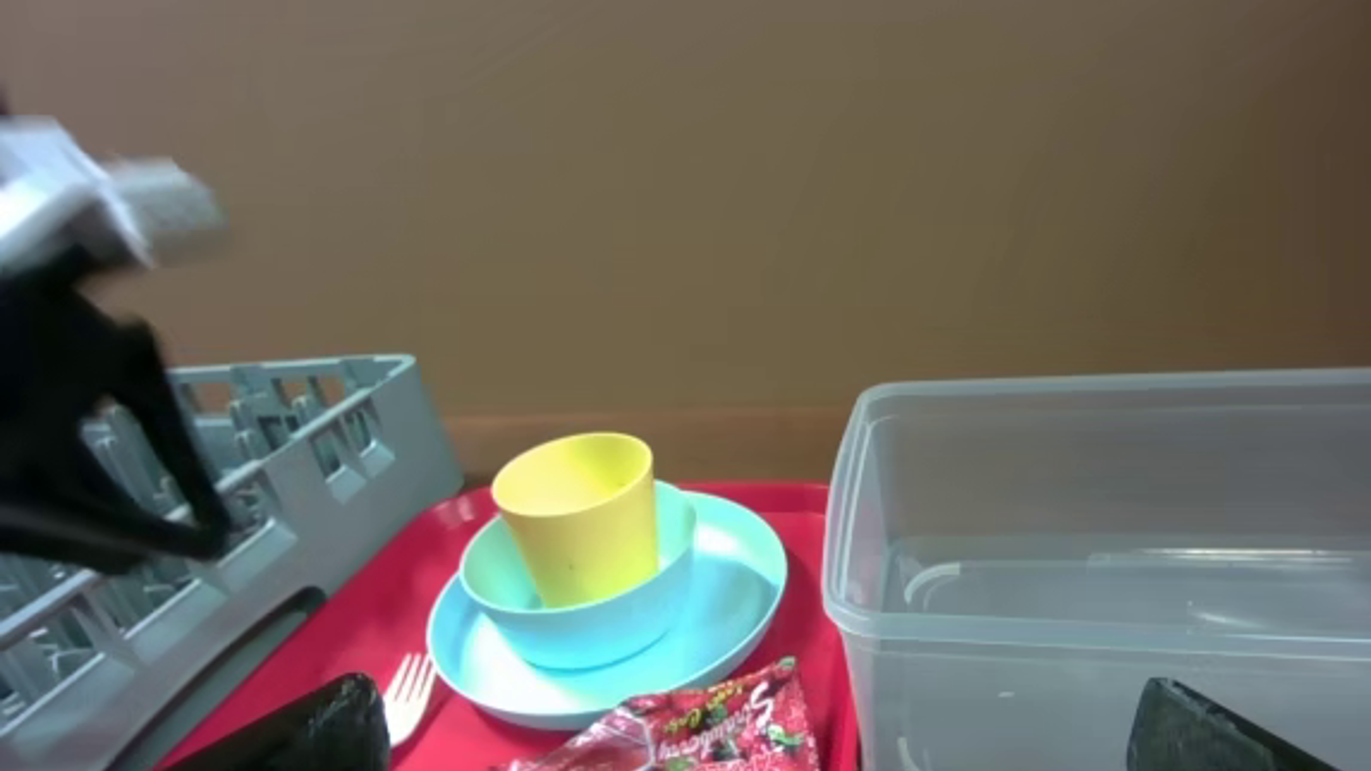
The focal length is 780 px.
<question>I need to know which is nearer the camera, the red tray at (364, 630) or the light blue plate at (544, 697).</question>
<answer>the light blue plate</answer>
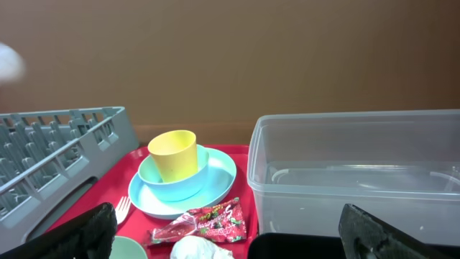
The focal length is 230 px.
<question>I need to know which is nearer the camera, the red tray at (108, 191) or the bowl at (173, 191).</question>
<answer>the bowl</answer>
